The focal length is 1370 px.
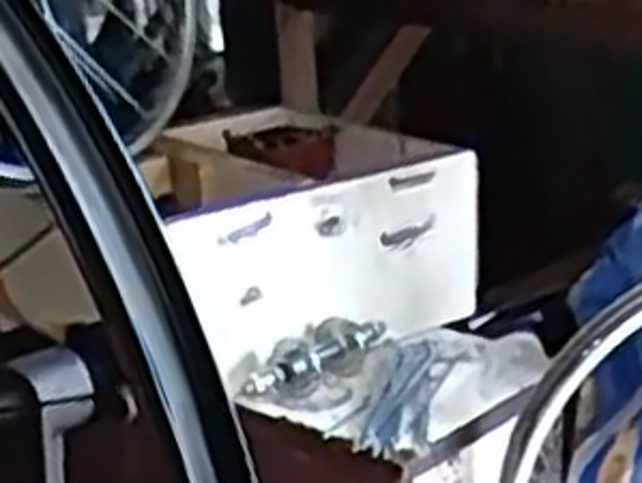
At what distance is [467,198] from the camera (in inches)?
47.97

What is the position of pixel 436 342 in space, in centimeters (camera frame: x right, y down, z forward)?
(10.0, 8.7, 118.0)

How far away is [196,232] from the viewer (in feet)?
3.446

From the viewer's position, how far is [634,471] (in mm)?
1104

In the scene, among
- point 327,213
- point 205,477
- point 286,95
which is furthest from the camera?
point 286,95

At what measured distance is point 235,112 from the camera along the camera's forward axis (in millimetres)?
1360

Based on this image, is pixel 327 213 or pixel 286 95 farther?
pixel 286 95

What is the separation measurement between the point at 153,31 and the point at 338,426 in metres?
0.455

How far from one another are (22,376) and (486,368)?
512 millimetres

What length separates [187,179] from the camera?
121.2 centimetres

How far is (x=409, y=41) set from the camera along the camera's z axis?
1.463 metres

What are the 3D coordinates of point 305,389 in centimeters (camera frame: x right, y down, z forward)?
(-1.2, 11.8, 108.6)

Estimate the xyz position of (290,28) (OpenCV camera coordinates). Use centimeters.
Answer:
(-2.9, -21.2, 140.1)

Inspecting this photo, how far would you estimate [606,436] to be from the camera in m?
1.107

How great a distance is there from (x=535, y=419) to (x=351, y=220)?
0.235 meters

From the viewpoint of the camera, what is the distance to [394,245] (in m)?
1.177

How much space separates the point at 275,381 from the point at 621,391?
0.282 m

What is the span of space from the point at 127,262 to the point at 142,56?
93.9 centimetres

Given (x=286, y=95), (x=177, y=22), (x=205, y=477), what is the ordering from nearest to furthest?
(x=205, y=477) < (x=177, y=22) < (x=286, y=95)

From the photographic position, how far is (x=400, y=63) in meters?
1.474

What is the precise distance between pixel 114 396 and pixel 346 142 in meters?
0.610

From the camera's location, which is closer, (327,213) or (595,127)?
(327,213)

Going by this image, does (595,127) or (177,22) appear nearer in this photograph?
(177,22)
